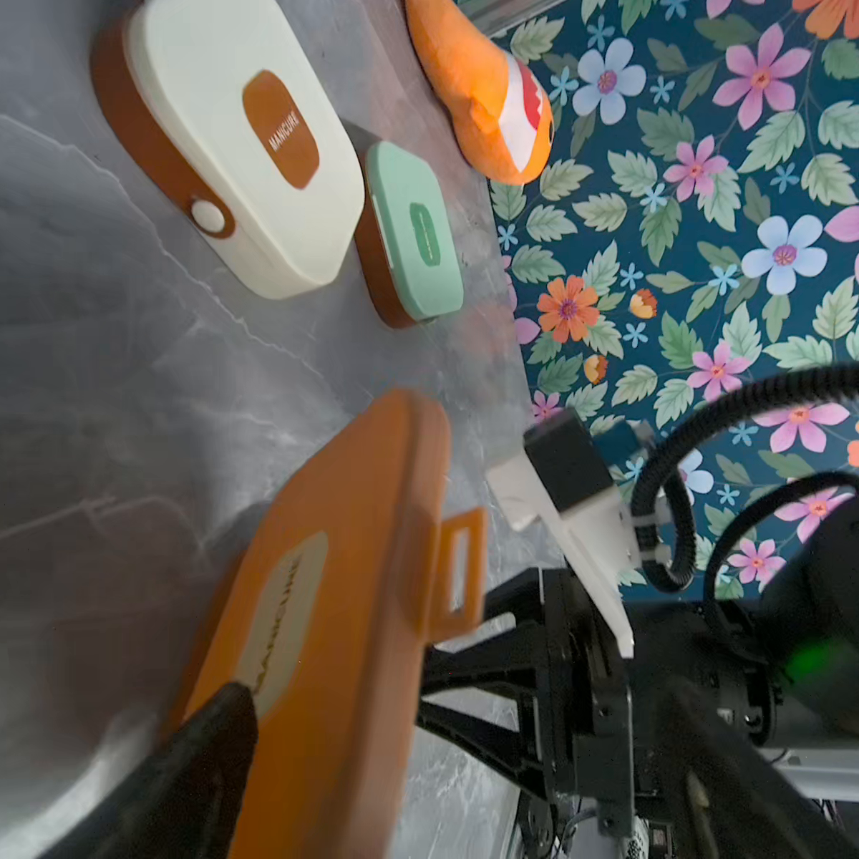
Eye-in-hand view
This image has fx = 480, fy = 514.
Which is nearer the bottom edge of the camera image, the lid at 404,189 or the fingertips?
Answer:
The fingertips.
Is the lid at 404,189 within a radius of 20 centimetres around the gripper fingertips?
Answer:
No.
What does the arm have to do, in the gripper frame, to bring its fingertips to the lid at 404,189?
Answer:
4.1 centimetres left, 7.9 centimetres up, 29.8 centimetres forward.
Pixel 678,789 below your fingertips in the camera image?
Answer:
Yes.
